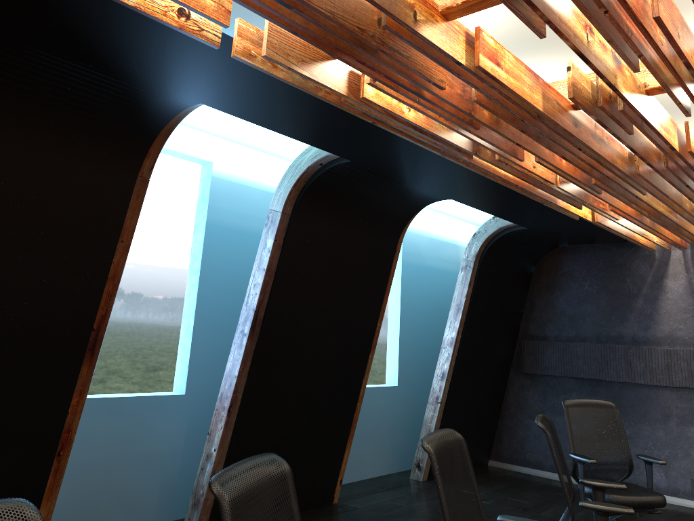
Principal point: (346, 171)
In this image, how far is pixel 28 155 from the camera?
3.57 metres

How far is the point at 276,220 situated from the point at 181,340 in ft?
5.44

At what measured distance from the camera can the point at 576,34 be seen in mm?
2555

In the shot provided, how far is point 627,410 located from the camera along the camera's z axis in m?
7.42

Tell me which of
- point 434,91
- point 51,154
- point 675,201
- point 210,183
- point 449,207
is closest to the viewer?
point 434,91

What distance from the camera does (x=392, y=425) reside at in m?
7.68

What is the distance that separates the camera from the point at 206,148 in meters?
6.03

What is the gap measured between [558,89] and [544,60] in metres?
0.48

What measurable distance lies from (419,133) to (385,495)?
4.68 m

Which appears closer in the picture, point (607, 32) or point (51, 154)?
point (607, 32)

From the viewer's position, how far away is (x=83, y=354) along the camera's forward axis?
3971mm

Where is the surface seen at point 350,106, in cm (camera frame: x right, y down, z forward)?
(2, -38, 343)

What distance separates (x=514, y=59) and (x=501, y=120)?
654 mm

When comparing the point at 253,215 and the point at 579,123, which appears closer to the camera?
the point at 579,123

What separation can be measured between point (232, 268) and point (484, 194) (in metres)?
2.63

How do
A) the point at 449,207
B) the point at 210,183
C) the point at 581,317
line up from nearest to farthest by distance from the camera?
the point at 210,183 → the point at 581,317 → the point at 449,207

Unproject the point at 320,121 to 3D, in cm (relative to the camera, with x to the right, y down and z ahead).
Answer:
(-18, -33, 396)

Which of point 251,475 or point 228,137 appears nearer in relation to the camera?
point 251,475

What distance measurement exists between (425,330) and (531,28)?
22.2 ft

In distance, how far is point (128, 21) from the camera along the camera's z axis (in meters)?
2.81

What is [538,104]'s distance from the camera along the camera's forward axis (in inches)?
127

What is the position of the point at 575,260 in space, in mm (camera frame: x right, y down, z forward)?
(3187, 1247, 8282)

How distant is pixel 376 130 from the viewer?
13.4 feet
